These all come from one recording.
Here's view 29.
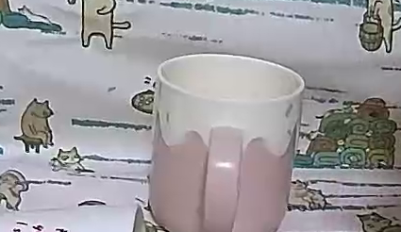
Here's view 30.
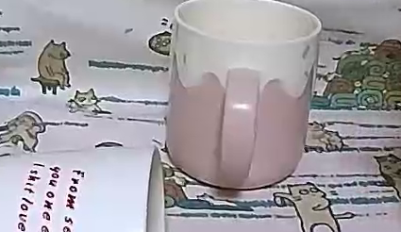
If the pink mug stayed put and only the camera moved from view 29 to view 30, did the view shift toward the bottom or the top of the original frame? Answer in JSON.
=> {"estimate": "the bottom"}
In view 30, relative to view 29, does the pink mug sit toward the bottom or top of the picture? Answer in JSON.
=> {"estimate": "top"}
